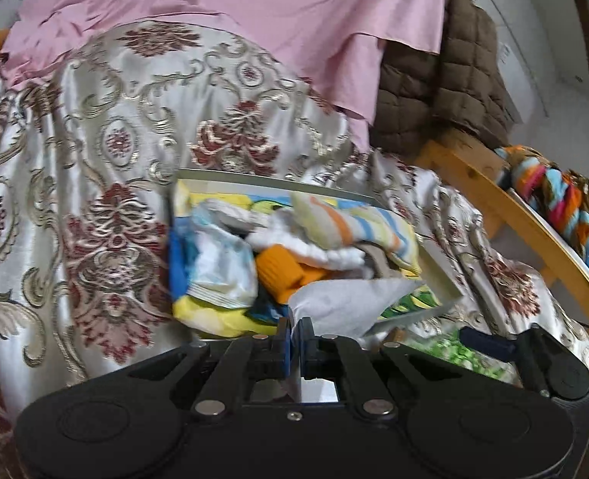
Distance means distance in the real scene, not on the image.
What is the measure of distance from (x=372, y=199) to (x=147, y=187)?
36.7 centimetres

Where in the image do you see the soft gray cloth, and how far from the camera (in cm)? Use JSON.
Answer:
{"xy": [349, 301], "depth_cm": 18.0}

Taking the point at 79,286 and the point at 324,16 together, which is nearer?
the point at 79,286

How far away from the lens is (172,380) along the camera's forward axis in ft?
0.215

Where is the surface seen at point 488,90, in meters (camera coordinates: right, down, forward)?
(0.505, -0.400, 0.550)

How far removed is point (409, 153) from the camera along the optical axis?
721mm

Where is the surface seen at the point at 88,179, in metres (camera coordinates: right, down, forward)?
(-0.219, -0.067, 0.244)

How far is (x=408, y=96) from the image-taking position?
0.683 meters

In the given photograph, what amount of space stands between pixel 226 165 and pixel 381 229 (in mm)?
270

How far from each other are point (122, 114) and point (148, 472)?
39.6 centimetres

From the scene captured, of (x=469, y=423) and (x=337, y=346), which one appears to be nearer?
(x=469, y=423)

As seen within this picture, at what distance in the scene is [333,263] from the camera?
10.81 inches

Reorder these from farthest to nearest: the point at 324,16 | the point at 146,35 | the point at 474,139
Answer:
the point at 324,16 > the point at 474,139 > the point at 146,35

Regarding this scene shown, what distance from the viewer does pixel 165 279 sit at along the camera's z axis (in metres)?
0.216

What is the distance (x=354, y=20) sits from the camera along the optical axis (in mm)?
612

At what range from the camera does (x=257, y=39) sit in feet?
2.262

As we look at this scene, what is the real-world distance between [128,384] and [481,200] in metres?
0.721

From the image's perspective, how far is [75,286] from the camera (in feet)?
0.551
